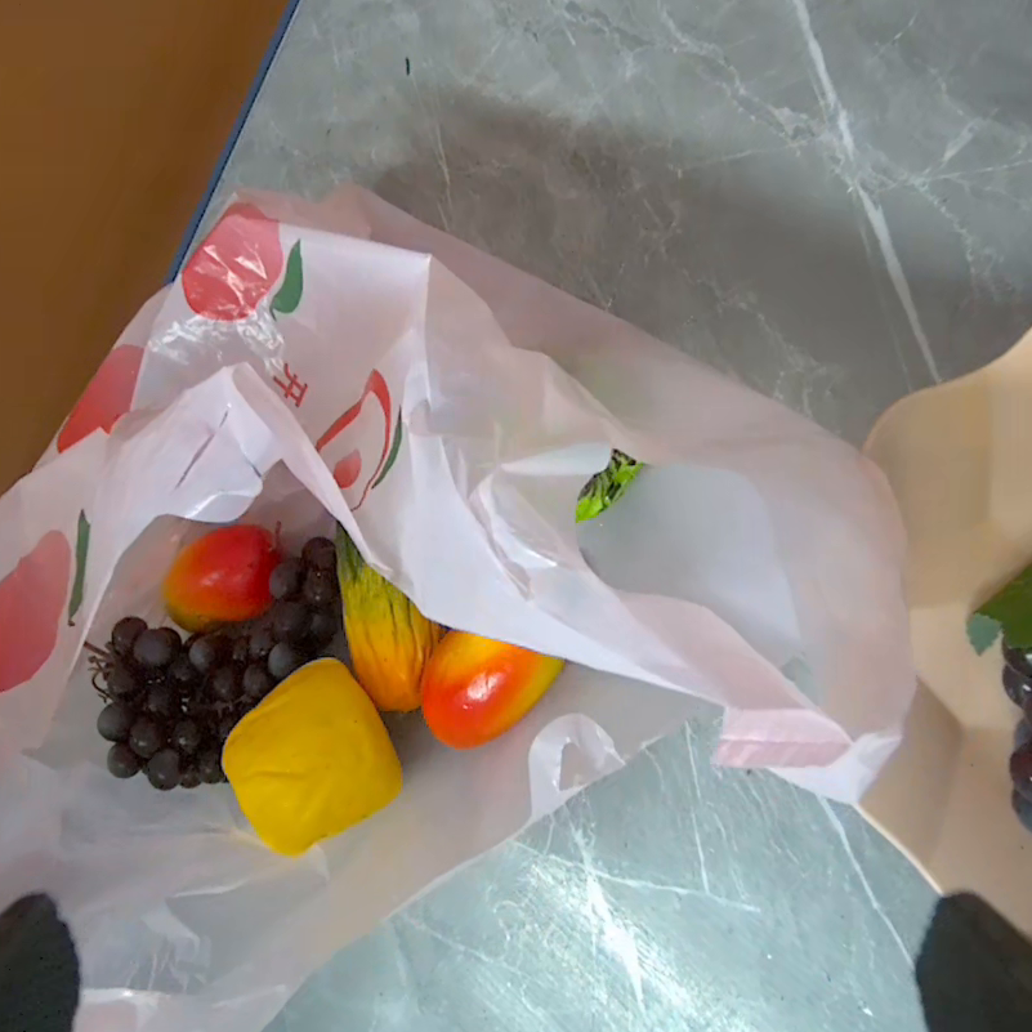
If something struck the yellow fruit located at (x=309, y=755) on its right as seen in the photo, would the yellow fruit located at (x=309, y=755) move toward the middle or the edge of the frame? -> The edge.
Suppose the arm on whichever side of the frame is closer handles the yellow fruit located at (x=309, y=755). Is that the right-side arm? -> No.
